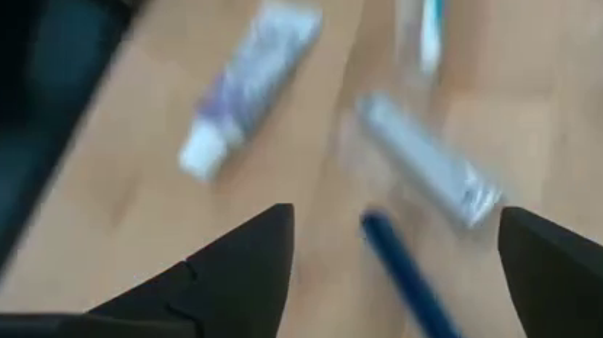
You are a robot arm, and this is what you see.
Operator: Seen from the camera, is the motion right or left when the hand shifts sideways from where the white tube at (250, 81) is to where the silvery tube at (432, 161) is?
Robot: Right.
Operator: If this photo were mirrored horizontally, on which side of the white tube at (250, 81) would the gripper appear, right or left?
Robot: Left.
